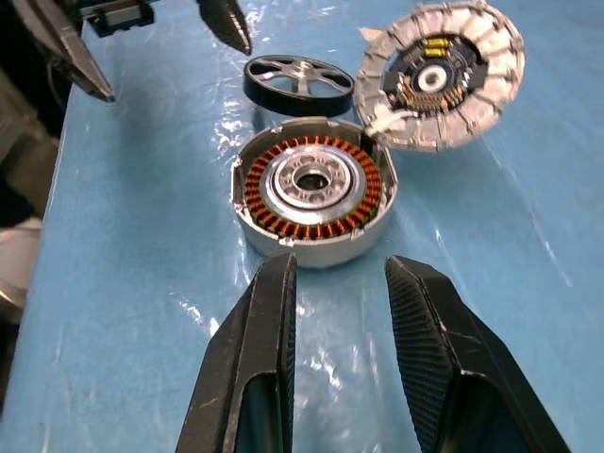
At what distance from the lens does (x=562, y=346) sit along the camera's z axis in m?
0.192

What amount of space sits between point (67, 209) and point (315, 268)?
0.556ft

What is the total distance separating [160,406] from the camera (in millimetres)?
180

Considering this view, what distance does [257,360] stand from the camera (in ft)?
0.206

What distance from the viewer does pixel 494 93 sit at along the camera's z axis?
0.192 meters

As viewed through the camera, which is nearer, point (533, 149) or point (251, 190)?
point (251, 190)

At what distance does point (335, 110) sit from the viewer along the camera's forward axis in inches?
9.85

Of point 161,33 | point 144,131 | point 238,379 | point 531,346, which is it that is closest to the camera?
point 238,379

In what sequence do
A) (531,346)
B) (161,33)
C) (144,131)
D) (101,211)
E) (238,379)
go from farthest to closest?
(161,33)
(144,131)
(101,211)
(531,346)
(238,379)

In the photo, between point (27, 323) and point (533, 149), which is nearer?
point (27, 323)

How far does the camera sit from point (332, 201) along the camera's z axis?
202mm

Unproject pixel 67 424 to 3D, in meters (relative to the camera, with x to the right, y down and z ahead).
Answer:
(-0.109, 0.091, 0.177)

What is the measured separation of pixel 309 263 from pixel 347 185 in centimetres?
4.8

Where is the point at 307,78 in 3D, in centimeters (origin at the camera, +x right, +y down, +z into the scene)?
(0.7, -10.6, 25.8)

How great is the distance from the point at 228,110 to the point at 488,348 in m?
0.277

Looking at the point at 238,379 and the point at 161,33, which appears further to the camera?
the point at 161,33

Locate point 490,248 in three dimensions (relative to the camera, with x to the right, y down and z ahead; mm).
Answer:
(117, 10, 226)

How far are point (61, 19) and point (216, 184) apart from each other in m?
0.123

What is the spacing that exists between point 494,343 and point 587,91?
349 mm

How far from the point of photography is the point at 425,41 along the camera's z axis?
0.216 m

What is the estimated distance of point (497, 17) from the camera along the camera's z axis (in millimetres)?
196

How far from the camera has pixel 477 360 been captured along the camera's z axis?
62 millimetres

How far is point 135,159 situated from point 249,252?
119 mm
